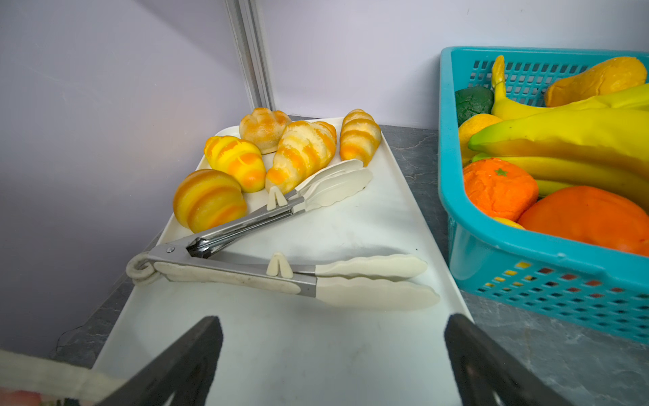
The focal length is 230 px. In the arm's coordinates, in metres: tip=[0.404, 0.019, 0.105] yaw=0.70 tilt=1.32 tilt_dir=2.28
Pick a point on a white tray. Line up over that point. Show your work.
White tray: pixel (305, 351)
Spot straight below the gripper: (331, 388)
Gap right in the image ≈ -0.018 m
Gap up in the image ≈ 0.020 m
Image right, in the arm's axes = (cos(yaw), sin(yaw)) = (cos(0.70), sin(0.70)) = (0.765, 0.644)
Image up, in the arm's axes = (-sin(yaw), cos(yaw)) = (-0.644, 0.765)
Move = gap right × image right + gap up × image up = -0.018 × (0.765, 0.644) + 0.020 × (-0.644, 0.765) = (-0.027, 0.004) m
Target = tip + move = (0.404, 0.019) + (-0.027, 0.004) = (0.377, 0.023) m
Distance to move = √((-0.027)² + 0.004²) = 0.027 m
Lined up to begin with (within 0.02 m)? 0.027 ≥ 0.02, so no
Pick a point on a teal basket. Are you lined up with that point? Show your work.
Teal basket: pixel (582, 284)
Spot straight below the gripper: (331, 388)
Gap right in the image ≈ 0.148 m
Gap up in the image ≈ 0.030 m
Image right, in the arm's axes = (cos(yaw), sin(yaw)) = (cos(0.70), sin(0.70)) = (0.765, 0.644)
Image up, in the arm's axes = (-sin(yaw), cos(yaw)) = (-0.644, 0.765)
Move = gap right × image right + gap up × image up = 0.148 × (0.765, 0.644) + 0.030 × (-0.644, 0.765) = (0.094, 0.118) m
Target = tip + move = (0.404, 0.019) + (0.094, 0.118) = (0.498, 0.137) m
Distance to move = √(0.094² + 0.118²) = 0.151 m
Lined up (within 0.02 m)? 0.151 ≥ 0.02, so no
